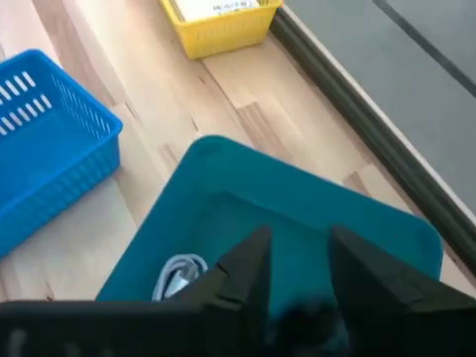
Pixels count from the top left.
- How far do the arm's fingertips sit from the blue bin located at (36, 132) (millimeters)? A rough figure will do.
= 289
